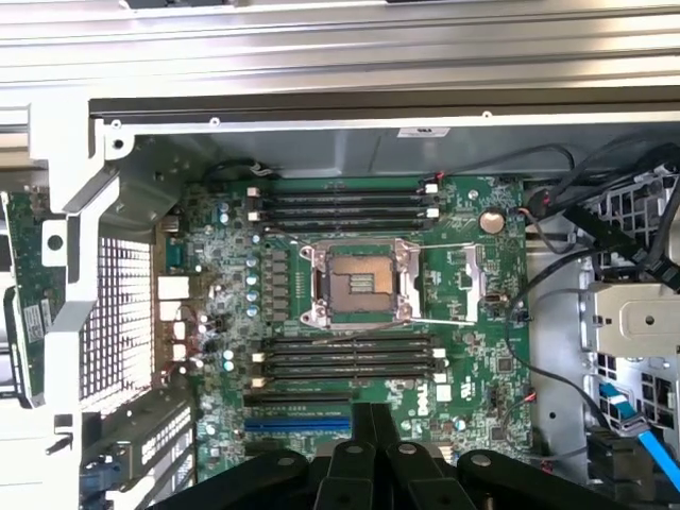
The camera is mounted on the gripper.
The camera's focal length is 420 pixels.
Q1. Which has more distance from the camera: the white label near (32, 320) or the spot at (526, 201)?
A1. the spot at (526, 201)

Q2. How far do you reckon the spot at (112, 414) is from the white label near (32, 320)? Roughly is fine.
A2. 0.10 meters

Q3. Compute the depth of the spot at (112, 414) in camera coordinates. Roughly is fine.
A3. 0.26 meters

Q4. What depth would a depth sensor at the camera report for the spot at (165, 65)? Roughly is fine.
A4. 0.38 meters

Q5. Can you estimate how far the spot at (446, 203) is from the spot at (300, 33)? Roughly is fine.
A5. 0.21 meters

